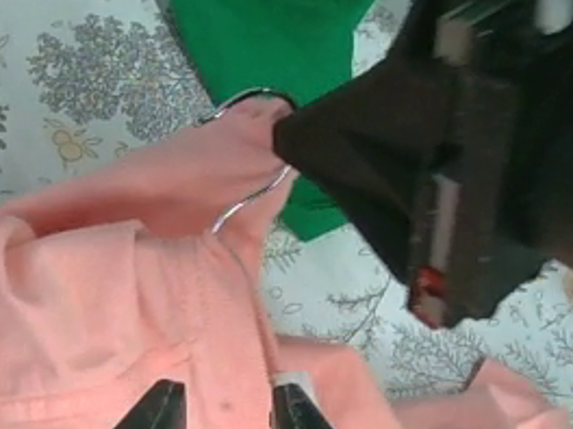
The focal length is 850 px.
How much depth separates the point at 459,79 from the point at 44,124 (mm)? Return JSON.
Answer:
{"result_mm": 217}
what depth is the point at 14,33 at
Give it in mm. Return JSON.
Answer:
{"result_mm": 403}
Depth of the point at 281,24 from the viewer (mm)? Return JSON.
Answer:
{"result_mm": 445}
How far does the camera sit from the point at 289,204 (mm)? Return JSON.
Answer:
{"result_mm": 418}
Distance of the point at 291,423 from the lens (mm)? Return JSON.
Answer:
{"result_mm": 119}
How far is the point at 294,237 from me, looking through this camera (mm)? Return JSON.
Answer:
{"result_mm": 429}
